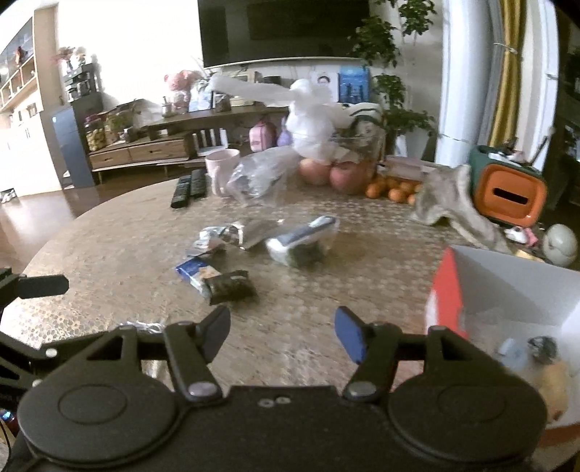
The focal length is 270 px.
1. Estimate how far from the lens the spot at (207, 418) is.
2 in
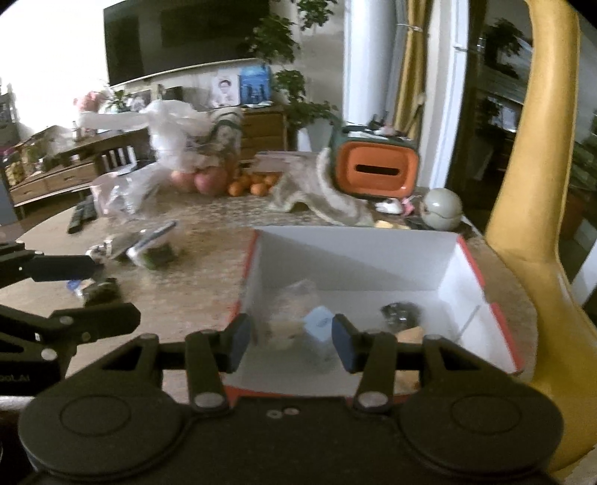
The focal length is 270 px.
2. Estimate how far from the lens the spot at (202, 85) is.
65 in
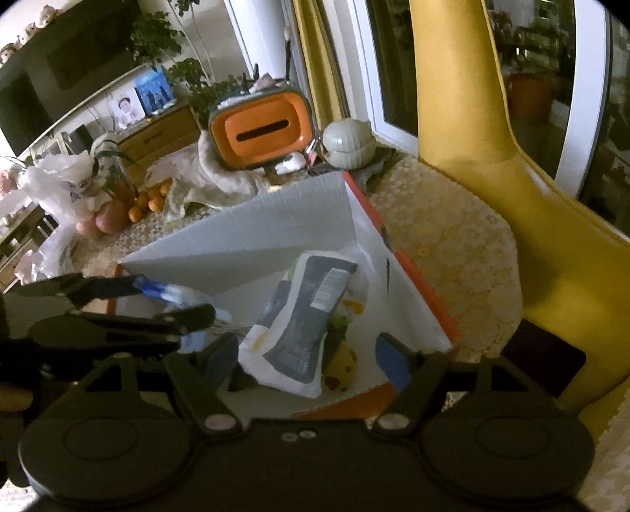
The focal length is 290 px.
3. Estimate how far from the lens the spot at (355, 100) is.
56 in
